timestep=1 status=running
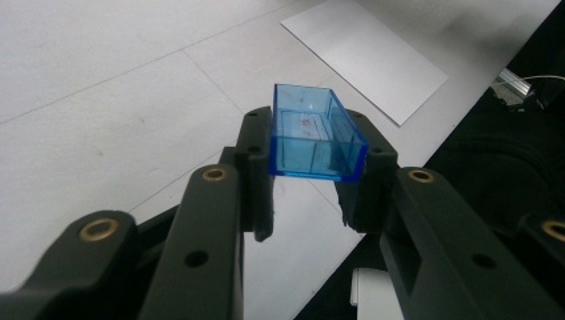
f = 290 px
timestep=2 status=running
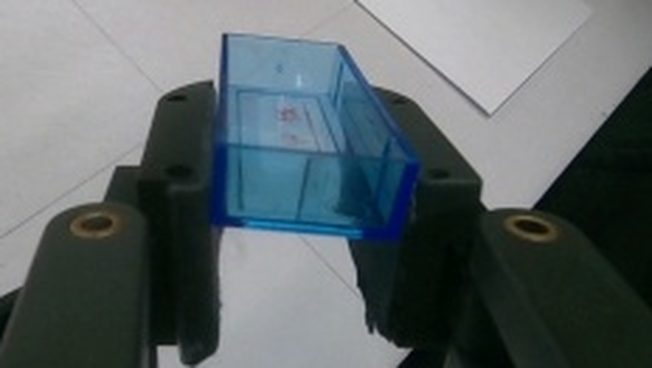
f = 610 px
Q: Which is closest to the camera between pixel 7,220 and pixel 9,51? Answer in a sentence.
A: It looks like pixel 7,220 is nearer.
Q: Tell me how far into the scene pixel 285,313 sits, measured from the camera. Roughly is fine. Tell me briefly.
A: 19 centimeters.
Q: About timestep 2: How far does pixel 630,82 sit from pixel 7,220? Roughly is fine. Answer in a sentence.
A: My estimate is 27 centimeters.
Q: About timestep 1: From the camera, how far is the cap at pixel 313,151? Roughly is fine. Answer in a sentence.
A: It's 9 centimeters away.
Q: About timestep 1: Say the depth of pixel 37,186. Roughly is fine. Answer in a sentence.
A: I'd say 16 centimeters.
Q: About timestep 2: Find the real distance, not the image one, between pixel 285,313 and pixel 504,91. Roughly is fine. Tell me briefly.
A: About 14 centimeters.
